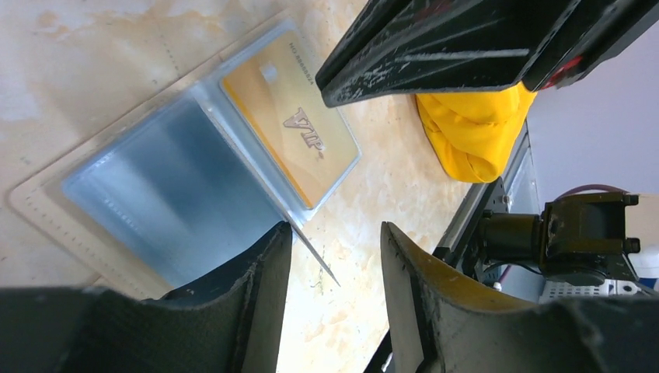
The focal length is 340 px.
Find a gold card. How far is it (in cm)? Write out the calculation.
Location: (301, 128)
Edge pixels: (255, 54), (341, 177)
Size in pixels = √((341 − 255)² + (177 − 54)²) = 150 px
Actual size ≈ 8.6 cm
Depth = focal length × actual size / size in pixels = 340 × 8.6 / 150 = 19.5 cm
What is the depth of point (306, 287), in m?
0.21
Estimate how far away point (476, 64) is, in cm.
12.9
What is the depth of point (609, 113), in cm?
54.7
